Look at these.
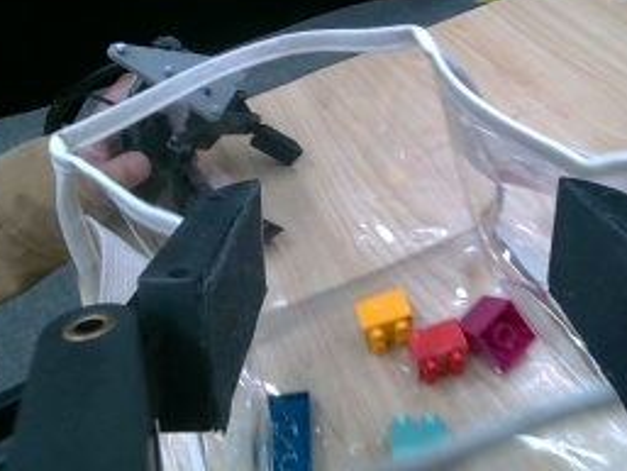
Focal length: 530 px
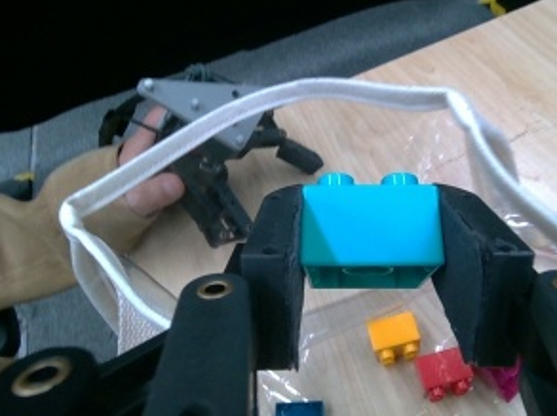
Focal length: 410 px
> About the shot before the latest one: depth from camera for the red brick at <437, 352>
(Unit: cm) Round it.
30
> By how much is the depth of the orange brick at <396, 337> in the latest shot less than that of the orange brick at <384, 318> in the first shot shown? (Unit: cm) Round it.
5
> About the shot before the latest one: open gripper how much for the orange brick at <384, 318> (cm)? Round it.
3
